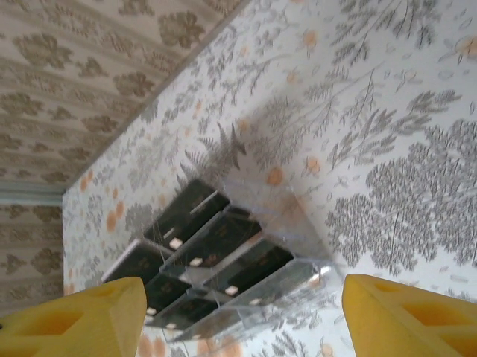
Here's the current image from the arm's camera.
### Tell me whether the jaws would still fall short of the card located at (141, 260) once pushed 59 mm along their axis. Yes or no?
yes

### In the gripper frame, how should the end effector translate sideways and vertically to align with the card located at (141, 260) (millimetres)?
left by 92, down by 113

